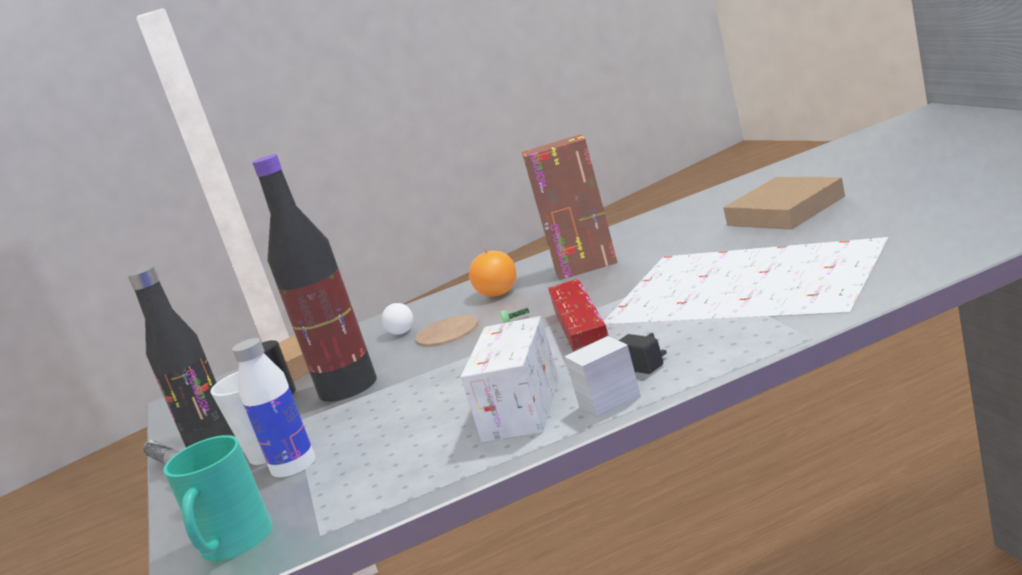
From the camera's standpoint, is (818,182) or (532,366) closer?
(532,366)

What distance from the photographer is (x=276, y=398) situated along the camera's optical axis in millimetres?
1092

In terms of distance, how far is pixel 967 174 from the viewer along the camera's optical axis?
1.401 meters

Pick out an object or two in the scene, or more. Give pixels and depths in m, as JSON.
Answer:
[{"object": "box", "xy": [784, 202], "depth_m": 1.414}]

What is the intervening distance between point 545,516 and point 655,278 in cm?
141.3

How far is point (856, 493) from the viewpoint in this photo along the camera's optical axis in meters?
2.366

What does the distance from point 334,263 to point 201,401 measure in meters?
0.220

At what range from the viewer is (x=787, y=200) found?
55.89 inches

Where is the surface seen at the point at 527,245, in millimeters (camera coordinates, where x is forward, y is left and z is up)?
(4882, -76, 195)

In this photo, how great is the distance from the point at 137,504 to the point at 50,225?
3.585ft

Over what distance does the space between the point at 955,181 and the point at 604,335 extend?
56.7 centimetres

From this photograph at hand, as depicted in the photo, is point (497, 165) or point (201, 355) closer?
point (201, 355)

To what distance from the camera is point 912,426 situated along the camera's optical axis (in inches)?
100.58

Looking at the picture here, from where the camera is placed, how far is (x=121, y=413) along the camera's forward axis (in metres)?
3.988

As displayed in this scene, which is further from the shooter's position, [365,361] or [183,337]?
[365,361]

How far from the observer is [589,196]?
1.429m

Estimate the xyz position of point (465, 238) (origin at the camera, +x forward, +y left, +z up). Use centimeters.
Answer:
(471.9, 20.7, 22.1)

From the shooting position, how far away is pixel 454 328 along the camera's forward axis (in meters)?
1.386
